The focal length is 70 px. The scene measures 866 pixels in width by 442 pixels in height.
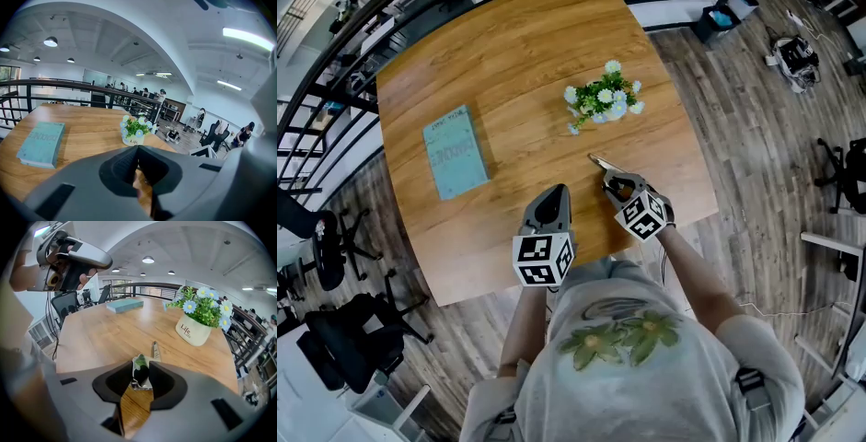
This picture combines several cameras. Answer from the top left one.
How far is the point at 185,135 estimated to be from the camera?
2.518 metres

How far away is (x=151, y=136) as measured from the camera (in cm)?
51.1

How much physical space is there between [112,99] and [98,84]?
533.7 centimetres

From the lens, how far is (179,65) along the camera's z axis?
1.608 metres

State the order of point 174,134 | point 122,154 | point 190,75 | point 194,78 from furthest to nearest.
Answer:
point 194,78 > point 190,75 > point 174,134 > point 122,154

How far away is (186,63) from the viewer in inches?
73.58

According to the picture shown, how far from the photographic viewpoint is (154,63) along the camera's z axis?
12.078 feet

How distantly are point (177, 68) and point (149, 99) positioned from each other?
1.304 metres

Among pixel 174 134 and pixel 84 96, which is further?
pixel 84 96

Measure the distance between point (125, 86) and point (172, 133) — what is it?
4111 mm

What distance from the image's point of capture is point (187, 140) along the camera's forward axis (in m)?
2.135

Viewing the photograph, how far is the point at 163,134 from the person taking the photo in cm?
221.1

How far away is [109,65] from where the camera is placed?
15.304 ft

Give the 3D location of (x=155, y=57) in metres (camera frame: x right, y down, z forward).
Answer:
(0.912, -2.840, 3.089)

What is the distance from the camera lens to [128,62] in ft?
14.331

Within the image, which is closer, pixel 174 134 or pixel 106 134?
pixel 106 134

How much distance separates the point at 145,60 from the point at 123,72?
2.364 meters

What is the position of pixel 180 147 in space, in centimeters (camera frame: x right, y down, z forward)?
(121.3, 107.2, 166.8)

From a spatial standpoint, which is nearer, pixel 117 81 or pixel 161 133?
pixel 161 133

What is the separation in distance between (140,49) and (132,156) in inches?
165.46

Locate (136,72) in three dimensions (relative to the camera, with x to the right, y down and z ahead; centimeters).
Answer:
(-13.9, -328.4, 537.7)

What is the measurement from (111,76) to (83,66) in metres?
2.268

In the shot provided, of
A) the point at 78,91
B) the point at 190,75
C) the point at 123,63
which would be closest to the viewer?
the point at 190,75
